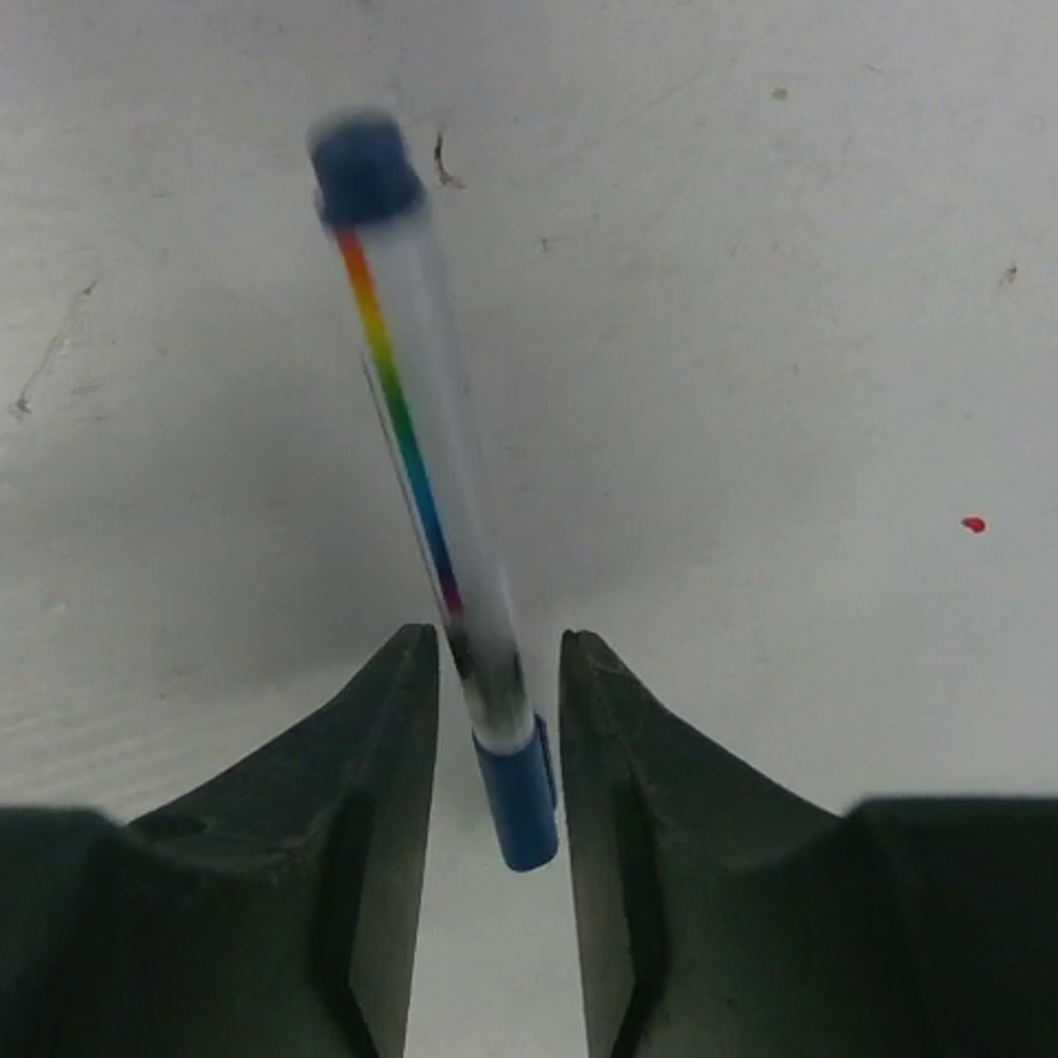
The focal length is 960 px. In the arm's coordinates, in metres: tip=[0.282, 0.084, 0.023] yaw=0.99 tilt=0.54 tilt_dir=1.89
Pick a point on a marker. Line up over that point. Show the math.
Marker: at (375, 214)
Spot straight below the gripper: (474, 612)
Offset right in the picture ~ -0.013 m
Offset up in the picture ~ 0.063 m
Picture right, in the arm's axes = (cos(yaw), sin(yaw)) = (cos(0.99), sin(0.99)) = (0.549, 0.836)
Picture up, in the arm's axes = (-sin(yaw), cos(yaw)) = (-0.836, 0.549)
Move = offset right * picture right + offset up * picture up = -0.013 * (0.549, 0.836) + 0.063 * (-0.836, 0.549) = (-0.060, 0.024) m
New position = tip + move = (0.282, 0.084) + (-0.060, 0.024) = (0.222, 0.108) m
Distance to move = sqrt((-0.060)**2 + 0.024**2) = 0.065 m
Lined up before moving (within 0.02 m)? 0.065 >= 0.02, so no
